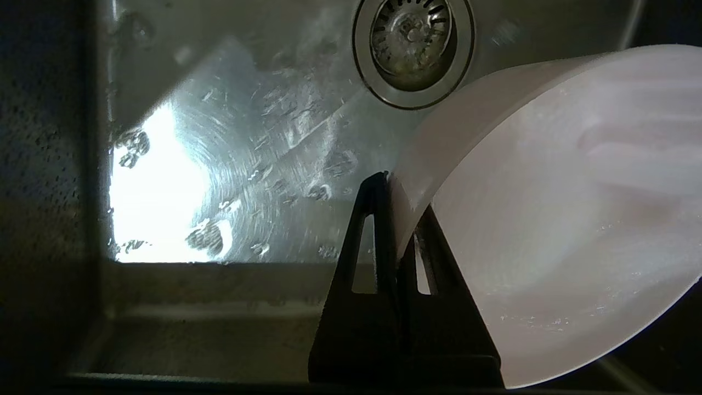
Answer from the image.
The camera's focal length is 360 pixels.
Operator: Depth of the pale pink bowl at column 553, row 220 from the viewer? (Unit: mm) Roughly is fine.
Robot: 162
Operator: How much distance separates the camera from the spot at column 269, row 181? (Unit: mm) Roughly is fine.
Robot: 306
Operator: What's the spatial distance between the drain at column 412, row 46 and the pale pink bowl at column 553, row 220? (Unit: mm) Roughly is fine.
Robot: 206
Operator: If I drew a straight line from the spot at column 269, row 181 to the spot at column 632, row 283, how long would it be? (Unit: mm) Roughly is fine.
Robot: 250
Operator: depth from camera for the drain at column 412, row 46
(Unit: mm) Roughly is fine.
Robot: 306
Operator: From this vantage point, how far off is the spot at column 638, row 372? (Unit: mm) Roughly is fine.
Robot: 339
